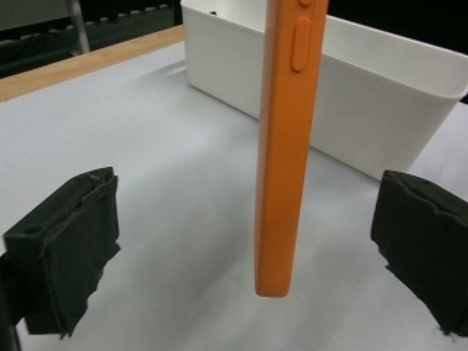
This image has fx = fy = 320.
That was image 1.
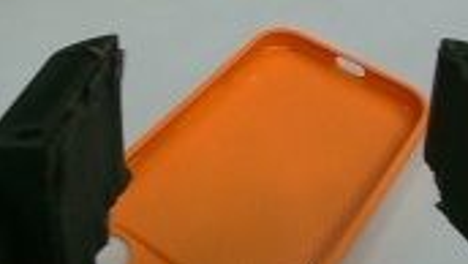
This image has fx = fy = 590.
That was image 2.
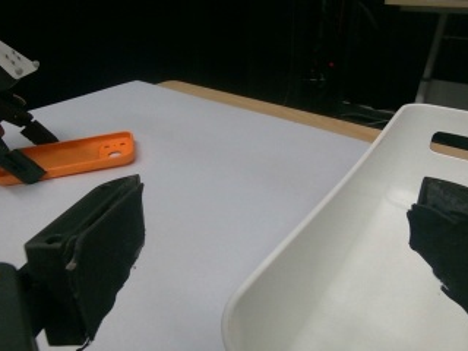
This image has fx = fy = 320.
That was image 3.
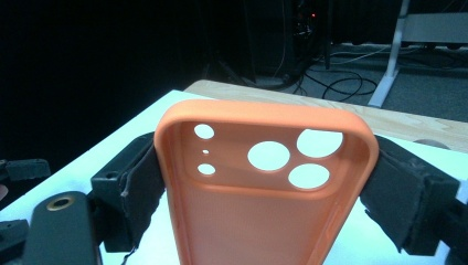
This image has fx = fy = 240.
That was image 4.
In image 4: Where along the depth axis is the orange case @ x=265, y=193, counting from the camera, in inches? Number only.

3.7

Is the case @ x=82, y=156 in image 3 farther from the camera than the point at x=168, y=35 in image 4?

Nope.

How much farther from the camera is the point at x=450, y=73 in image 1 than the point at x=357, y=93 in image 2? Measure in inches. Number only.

2.5

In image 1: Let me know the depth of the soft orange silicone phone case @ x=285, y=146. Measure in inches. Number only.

3.3

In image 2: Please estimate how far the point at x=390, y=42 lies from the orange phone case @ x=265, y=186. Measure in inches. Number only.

3.8

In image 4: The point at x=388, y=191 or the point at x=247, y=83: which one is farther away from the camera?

point at x=247, y=83

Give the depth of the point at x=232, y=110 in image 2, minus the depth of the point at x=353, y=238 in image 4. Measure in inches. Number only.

-1.5

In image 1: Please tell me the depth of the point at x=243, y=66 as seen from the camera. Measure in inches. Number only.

12.5

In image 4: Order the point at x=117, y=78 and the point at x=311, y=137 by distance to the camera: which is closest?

point at x=311, y=137

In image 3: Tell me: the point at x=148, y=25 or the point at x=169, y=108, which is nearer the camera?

point at x=169, y=108

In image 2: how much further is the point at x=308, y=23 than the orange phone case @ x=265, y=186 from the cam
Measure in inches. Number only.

2.2

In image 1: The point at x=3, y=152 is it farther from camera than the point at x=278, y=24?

Yep.

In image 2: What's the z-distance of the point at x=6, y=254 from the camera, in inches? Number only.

3.0

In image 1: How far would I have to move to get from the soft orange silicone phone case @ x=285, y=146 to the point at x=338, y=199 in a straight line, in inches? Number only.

8.3

